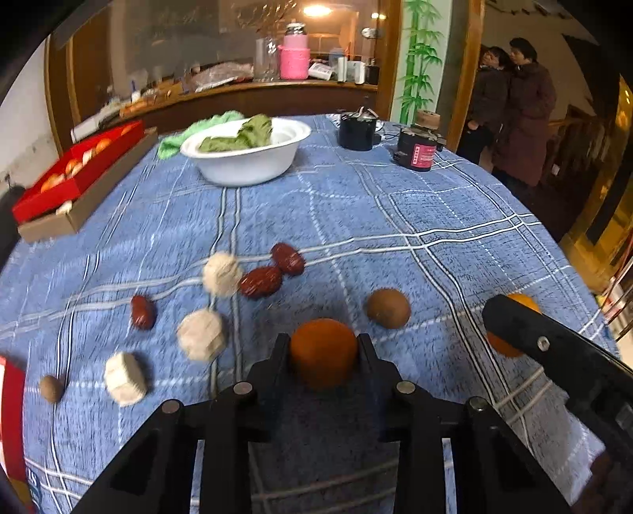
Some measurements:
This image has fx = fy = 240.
From the lens, the surface at 404,179 is about 0.28 m away.
The z-distance from the camera to the orange at 322,352 is 0.10 m.
The nearer to the camera, of the surface at 273,201 and the surface at 324,260, is the surface at 324,260.
The surface at 474,384 sits 0.12 m from the camera.
The depth at the surface at 248,106 is 0.54 m.
Of the surface at 144,203 and the surface at 154,182, the lower depth value goes to the surface at 144,203.
The distance of the surface at 144,203 from the orange at 322,352 is about 0.28 m.
